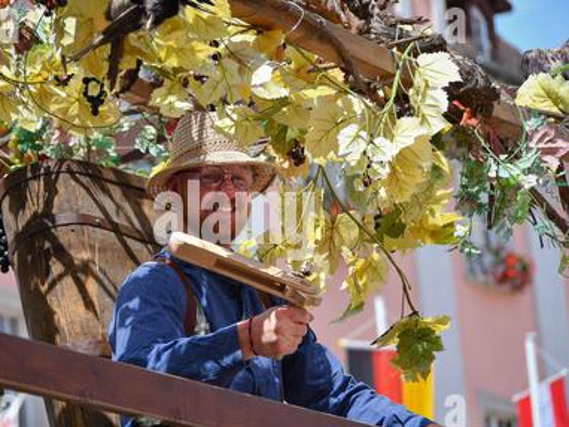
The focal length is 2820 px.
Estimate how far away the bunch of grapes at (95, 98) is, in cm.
600.7
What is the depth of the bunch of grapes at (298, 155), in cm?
640.7
